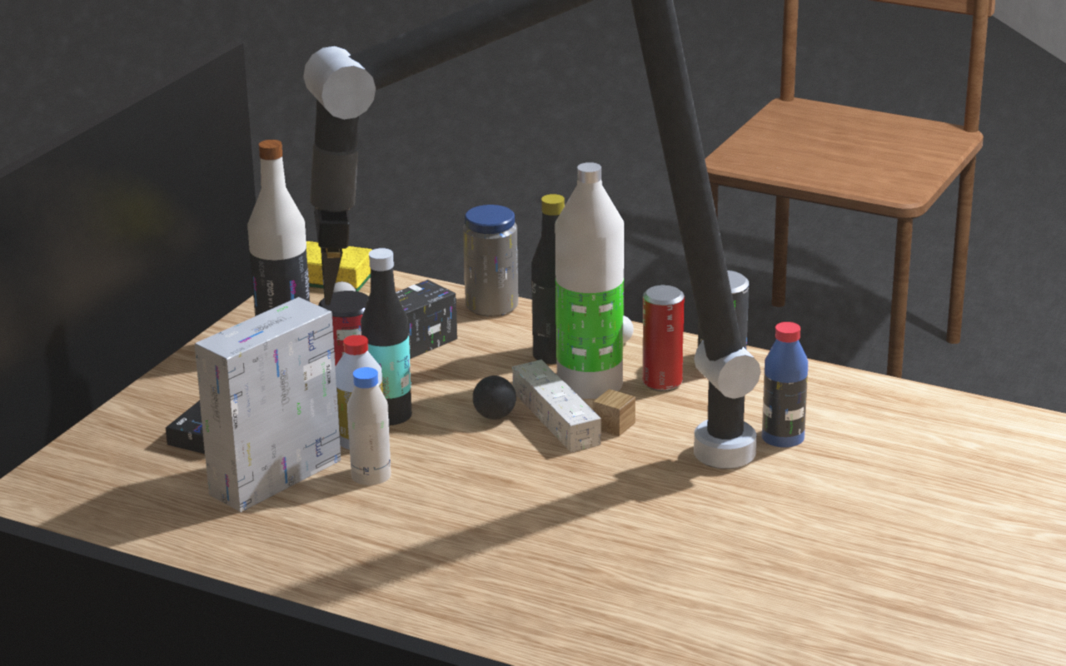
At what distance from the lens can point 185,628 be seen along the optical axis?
1.95m

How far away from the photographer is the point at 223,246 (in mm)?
3241

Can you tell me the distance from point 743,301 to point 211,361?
0.74m

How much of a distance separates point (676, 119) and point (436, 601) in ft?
1.99

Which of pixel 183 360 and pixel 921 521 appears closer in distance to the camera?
pixel 921 521

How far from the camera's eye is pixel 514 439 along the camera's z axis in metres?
2.77

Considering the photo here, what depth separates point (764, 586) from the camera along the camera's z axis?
97.17 inches

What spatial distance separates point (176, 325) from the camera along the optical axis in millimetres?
3169

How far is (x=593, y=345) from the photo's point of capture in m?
2.83

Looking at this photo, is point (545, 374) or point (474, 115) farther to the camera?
point (474, 115)

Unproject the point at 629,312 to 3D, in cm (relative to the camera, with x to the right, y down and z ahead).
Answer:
(20.1, -4.3, 455.4)

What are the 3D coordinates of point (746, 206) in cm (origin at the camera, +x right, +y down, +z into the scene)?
(49.3, -29.3, 503.0)

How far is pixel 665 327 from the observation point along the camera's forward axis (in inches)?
111.38

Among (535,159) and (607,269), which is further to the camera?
(535,159)

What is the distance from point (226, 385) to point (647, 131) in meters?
3.02

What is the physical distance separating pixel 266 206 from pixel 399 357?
0.967 ft

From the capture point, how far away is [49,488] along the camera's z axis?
105.51 inches

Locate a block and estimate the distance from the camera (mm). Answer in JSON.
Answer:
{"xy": [615, 411], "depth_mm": 2759}

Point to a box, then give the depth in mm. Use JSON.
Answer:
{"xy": [268, 403], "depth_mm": 2601}
